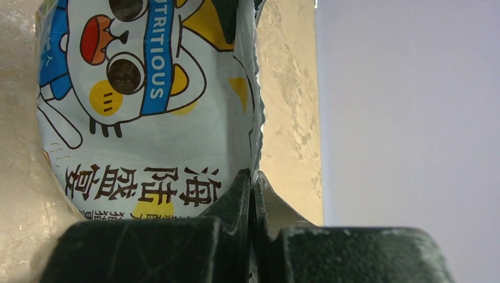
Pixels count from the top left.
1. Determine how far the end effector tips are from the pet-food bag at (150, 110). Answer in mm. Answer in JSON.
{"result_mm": 86}
